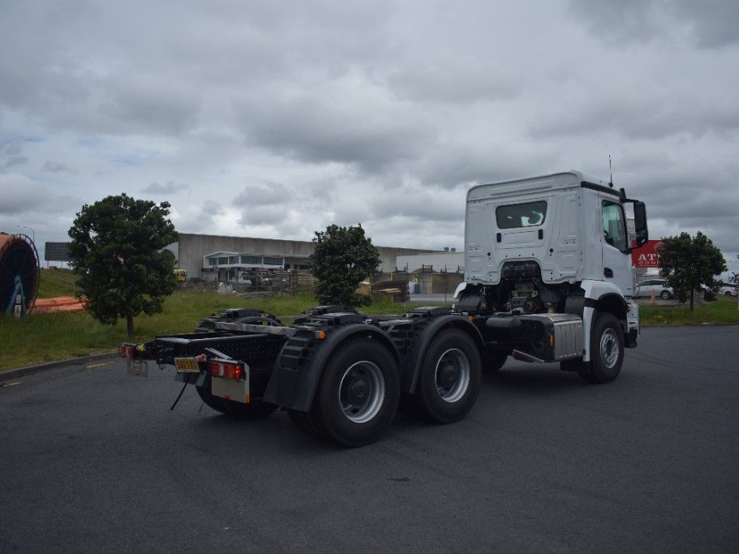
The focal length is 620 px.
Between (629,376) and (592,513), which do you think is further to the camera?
(629,376)

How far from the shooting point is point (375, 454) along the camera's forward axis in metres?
5.55

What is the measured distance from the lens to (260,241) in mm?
63166

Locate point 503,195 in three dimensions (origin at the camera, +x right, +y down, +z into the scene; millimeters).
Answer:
(2074, -1269, 9582)

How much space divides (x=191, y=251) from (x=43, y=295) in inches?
1112

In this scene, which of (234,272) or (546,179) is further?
(234,272)

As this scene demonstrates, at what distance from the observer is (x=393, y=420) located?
21.5 feet

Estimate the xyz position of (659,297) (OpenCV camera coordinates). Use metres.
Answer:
(19.71, 1.38, 42.10)

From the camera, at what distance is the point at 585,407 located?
751cm

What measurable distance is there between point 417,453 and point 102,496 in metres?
2.61

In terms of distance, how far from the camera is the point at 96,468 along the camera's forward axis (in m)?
5.12

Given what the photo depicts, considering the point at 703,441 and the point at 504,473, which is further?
the point at 703,441

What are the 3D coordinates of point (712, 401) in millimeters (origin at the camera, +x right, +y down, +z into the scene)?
(4357, 1587, 7856)

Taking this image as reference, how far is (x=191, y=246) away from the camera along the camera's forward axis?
58.1m

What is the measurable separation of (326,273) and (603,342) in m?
8.53

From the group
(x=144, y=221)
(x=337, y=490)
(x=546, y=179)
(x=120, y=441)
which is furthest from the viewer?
(x=144, y=221)

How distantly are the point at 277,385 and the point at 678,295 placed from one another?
2295 centimetres

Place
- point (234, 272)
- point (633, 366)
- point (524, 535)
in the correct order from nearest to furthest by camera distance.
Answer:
point (524, 535) < point (633, 366) < point (234, 272)

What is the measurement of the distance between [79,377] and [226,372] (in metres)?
5.48

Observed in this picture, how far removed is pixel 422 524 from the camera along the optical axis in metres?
3.98

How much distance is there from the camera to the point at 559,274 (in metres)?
8.96

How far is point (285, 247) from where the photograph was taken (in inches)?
2502

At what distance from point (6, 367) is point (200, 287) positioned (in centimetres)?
3321
